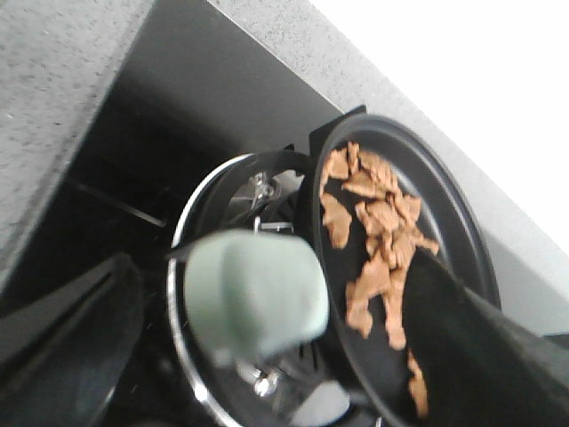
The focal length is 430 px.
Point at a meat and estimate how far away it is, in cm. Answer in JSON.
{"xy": [336, 220], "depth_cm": 22.8}
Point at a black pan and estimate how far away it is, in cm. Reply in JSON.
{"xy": [467, 260], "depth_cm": 28.9}
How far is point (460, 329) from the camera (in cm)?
8.5
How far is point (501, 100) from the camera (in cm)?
47.5
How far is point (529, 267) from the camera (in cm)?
59.4
